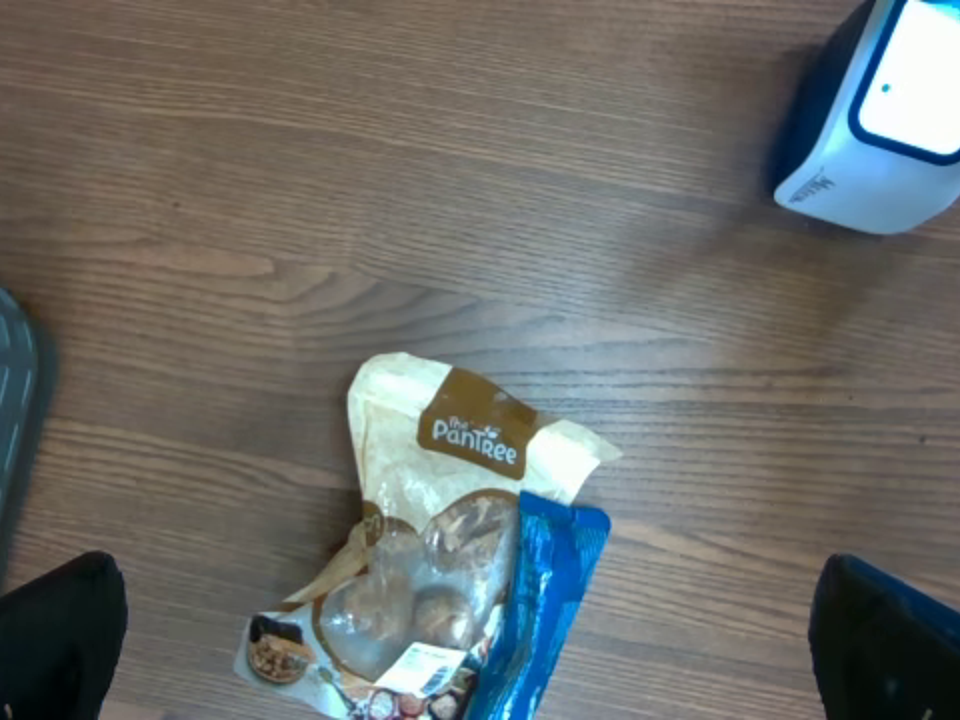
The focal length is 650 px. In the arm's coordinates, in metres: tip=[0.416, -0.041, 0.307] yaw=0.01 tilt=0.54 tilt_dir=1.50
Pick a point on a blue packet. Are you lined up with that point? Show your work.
Blue packet: pixel (565, 531)
Going straight down, the gripper lands at: (433, 464)
Gap right in the image ≈ 0.078 m
Gap up in the image ≈ -0.039 m
Image right, in the arm's axes = (cos(yaw), sin(yaw)) = (cos(0.01), sin(0.01)) = (1.000, 0.010)
Image up, in the arm's axes = (-sin(yaw), cos(yaw)) = (-0.010, 1.000)
Move = gap right × image right + gap up × image up = 0.078 × (1.000, 0.010) + (-0.039) × (-0.010, 1.000) = (0.078, -0.038) m
New position = tip + move = (0.416, -0.041) + (0.078, -0.038) = (0.494, -0.079) m
Length of the move = √(0.078² + (-0.038)²) = 0.087 m
Lined up (within 0.02 m)? 0.087 ≥ 0.02, so no
